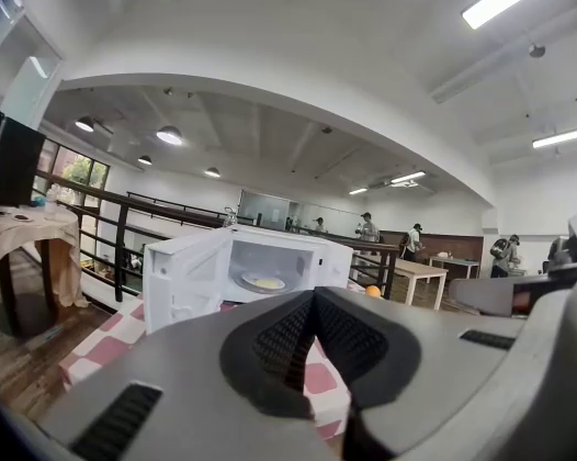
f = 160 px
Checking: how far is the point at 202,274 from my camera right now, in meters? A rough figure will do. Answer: ~0.29m.
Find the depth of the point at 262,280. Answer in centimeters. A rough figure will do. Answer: ~63cm.
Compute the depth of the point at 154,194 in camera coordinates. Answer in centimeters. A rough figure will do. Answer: ~473cm.
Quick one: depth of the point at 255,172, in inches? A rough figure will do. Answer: ~204in.
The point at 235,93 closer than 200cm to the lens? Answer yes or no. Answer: Yes.
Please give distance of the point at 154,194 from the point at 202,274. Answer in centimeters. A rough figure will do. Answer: ~633cm.
